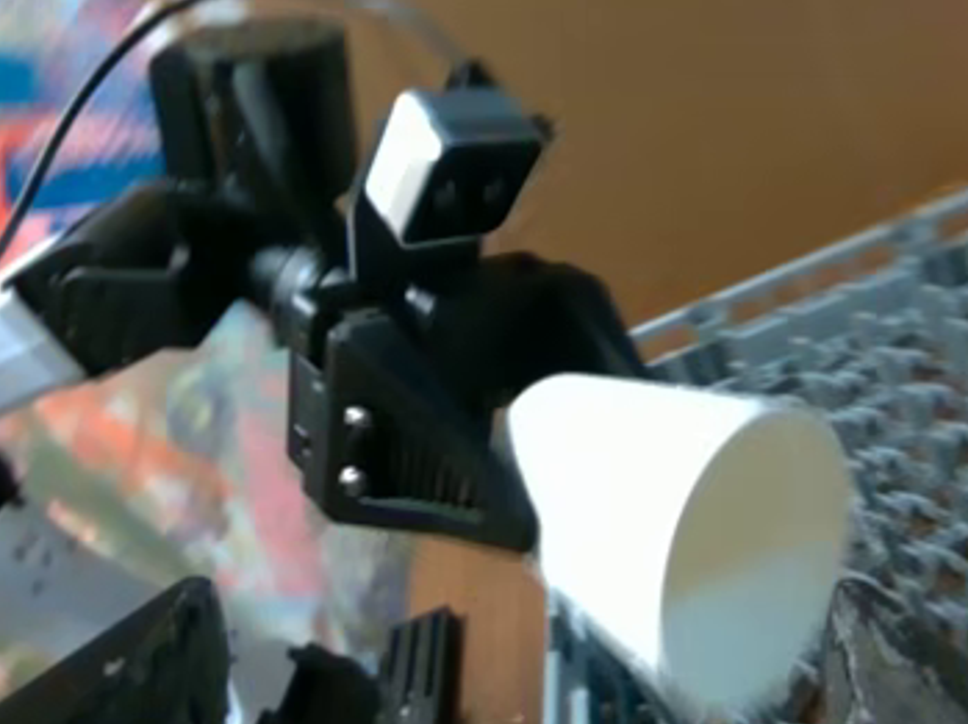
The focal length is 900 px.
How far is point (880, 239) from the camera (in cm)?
78.6
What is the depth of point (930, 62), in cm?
90.7
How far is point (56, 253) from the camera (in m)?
0.347
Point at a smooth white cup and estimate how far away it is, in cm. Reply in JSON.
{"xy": [692, 484], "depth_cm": 19.9}
